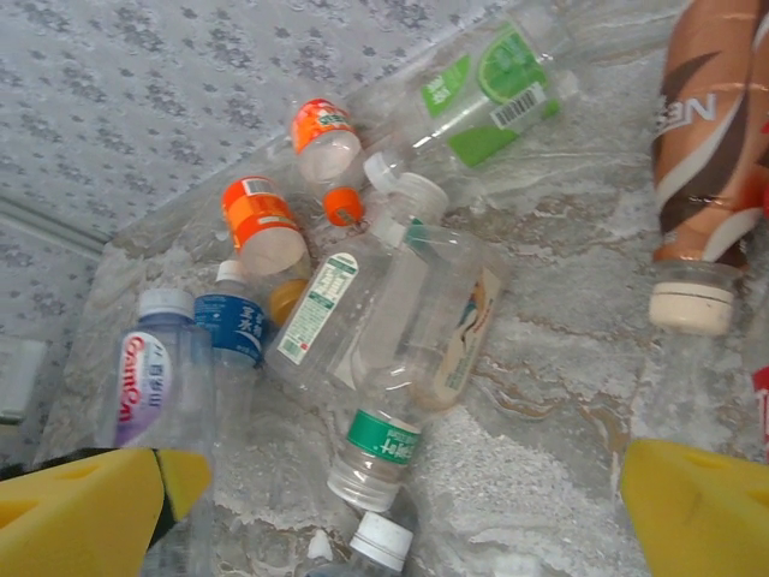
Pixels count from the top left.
### Locate the brown-labelled bottle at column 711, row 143 relative to the gripper fingertips. Express the answer as x, y, z in metres on the camera axes x right, y down, z forward.
[0.141, -0.099, 0.110]

### What would the coordinates of the white label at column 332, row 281 be in the camera's reference frame (x right, y down, z forward), in metres?
[-0.035, -0.005, 0.306]

